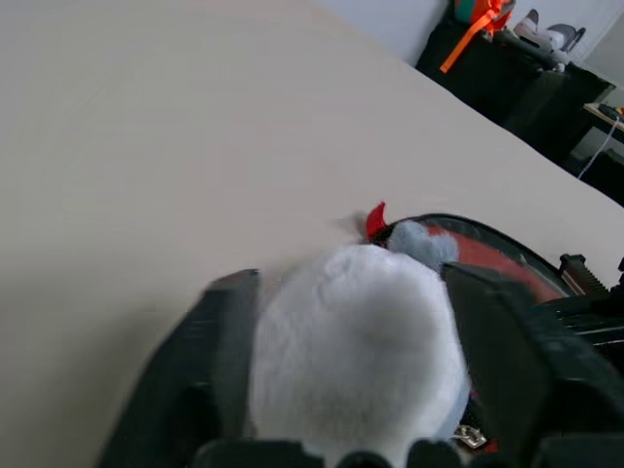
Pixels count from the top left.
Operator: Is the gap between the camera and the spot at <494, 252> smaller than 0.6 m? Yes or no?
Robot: Yes.
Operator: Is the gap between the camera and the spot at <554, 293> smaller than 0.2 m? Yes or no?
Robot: No.
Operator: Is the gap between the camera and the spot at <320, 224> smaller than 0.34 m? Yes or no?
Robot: Yes.
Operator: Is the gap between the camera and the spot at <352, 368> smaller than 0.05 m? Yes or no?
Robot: No.
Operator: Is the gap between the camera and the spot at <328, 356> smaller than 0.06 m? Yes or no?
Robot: No.
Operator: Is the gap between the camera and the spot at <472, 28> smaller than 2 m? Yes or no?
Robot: Yes.
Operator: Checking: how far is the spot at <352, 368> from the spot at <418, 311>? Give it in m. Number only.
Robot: 0.026
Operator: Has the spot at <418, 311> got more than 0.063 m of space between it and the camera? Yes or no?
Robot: Yes.
